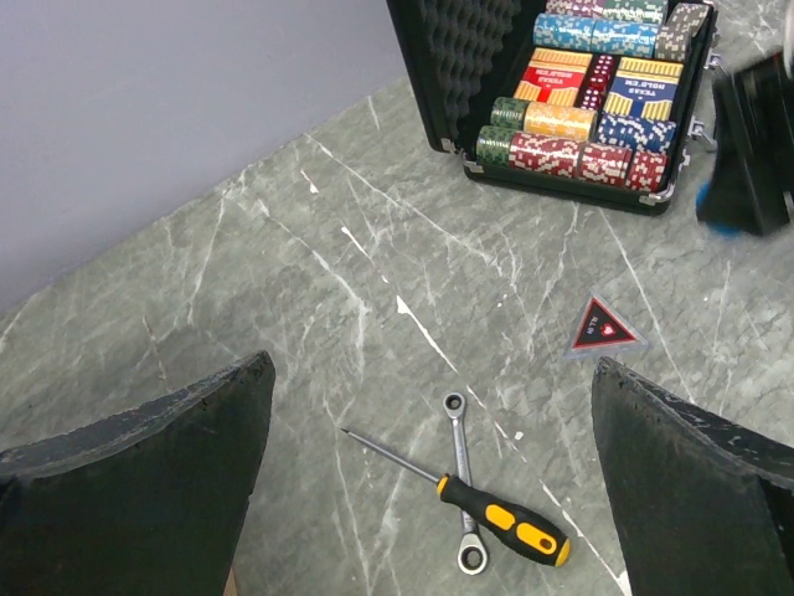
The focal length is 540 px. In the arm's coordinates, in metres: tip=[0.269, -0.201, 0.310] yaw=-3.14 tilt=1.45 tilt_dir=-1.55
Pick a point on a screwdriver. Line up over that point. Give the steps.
Screwdriver: at (494, 515)
Where the gripper would land: (499, 531)
Offset right in the picture ~ -0.003 m
Offset up in the picture ~ 0.010 m
Picture right, in the arm's axes = (cos(yaw), sin(yaw)) = (cos(-3.14), sin(-3.14)) = (-1.000, -0.002)
Picture up, in the arm's axes = (-sin(yaw), cos(yaw)) = (0.002, -1.000)
Move = offset right * picture right + offset up * picture up = -0.003 * (-1.000, -0.002) + 0.010 * (0.002, -1.000) = (0.003, -0.010) m
Goal = tip + move = (0.269, -0.201) + (0.003, -0.010) = (0.272, -0.211) m
Length of the move = sqrt(0.003**2 + (-0.010)**2) = 0.010 m
Lined up before moving (within 0.02 m)? 0.010 < 0.02, so yes
